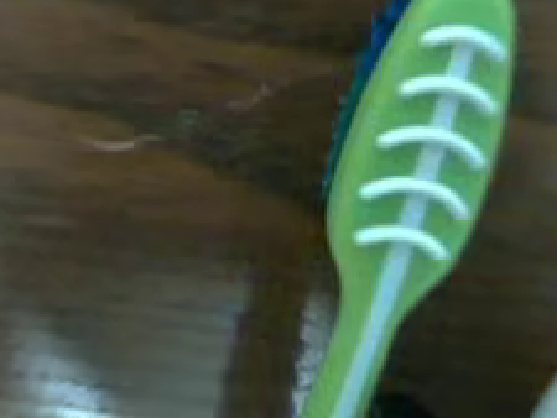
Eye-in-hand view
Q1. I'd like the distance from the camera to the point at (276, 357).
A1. 10.2 cm or so.

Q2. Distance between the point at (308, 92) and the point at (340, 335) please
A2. The distance is about 2.7 cm.

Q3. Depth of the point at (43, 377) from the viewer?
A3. The depth is 10.2 cm.

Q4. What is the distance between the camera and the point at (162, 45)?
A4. About 8.8 cm from the camera.

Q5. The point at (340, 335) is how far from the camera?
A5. That's 8.4 cm.

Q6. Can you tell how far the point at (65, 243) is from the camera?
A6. I'd say 9.6 cm.

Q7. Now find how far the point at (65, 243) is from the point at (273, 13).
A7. I'd say 3.7 cm.

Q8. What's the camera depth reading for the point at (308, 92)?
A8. 9.1 cm, roughly.

